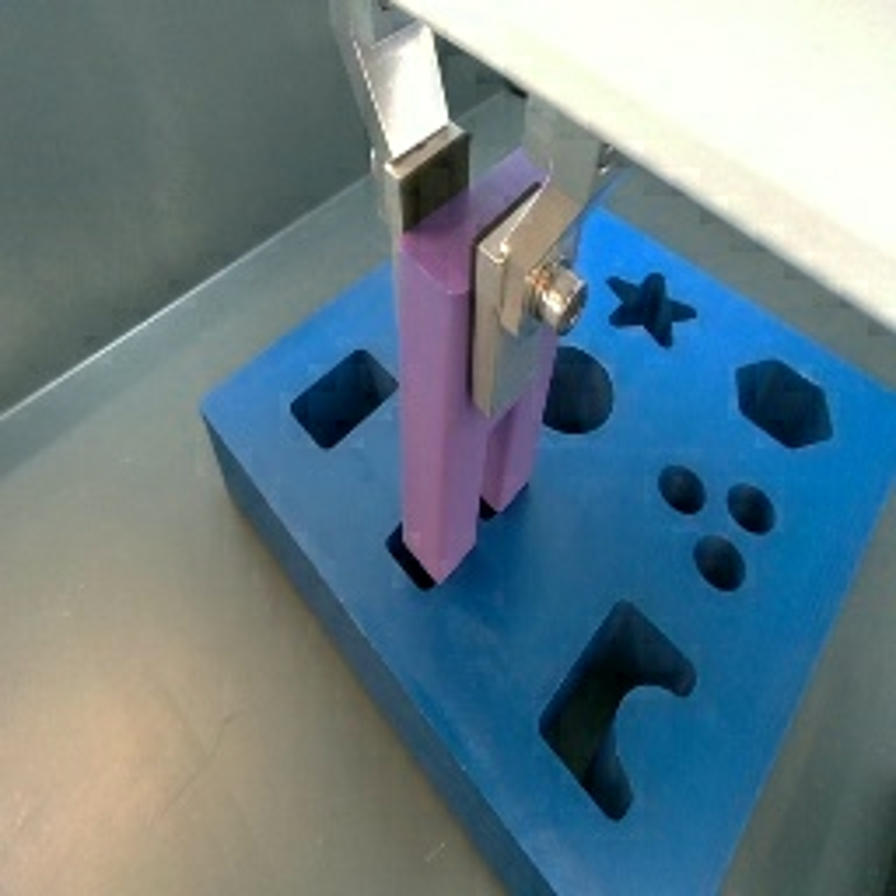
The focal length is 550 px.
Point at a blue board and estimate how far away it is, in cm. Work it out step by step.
Location: (607, 687)
Endpoints: (379, 698), (848, 367)
Span in pixels = √((848 − 379)² + (698 − 367)²) = 574 px
Actual span ≈ 23.9 cm
Distance = focal length × actual span ÷ span in pixels = 550 × 23.9 ÷ 574 = 22.9 cm
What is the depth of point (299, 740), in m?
0.22
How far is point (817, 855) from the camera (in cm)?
19.8
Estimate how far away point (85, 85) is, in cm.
28.6
